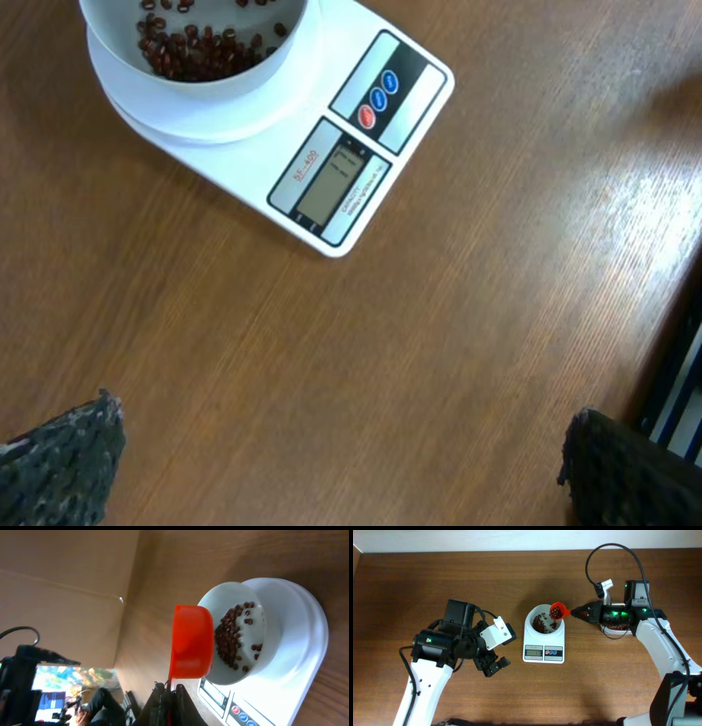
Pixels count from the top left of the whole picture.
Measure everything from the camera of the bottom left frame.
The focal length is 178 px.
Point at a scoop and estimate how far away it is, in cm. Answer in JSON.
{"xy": [191, 642], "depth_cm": 9.8}
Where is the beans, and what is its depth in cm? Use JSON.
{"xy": [232, 639], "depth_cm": 24.1}
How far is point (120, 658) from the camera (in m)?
0.904
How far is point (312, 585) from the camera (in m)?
0.207
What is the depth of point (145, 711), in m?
0.064
